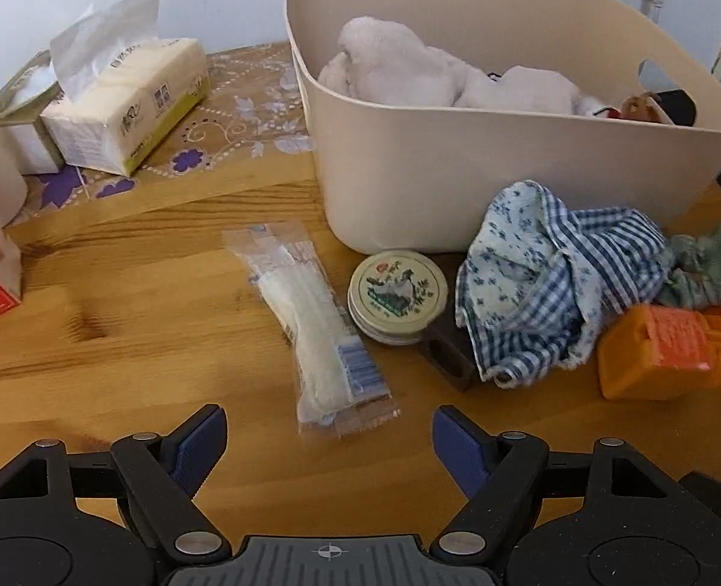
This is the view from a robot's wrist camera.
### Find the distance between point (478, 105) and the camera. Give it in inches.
About 9.6in.

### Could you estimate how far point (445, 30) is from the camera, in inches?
About 12.4in.

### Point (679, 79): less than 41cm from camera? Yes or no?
Yes.

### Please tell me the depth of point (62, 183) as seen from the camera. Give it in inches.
Somewhere near 12.1in.

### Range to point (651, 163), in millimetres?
195mm, roughly.

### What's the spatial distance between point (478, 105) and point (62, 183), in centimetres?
The distance is about 32.5cm.

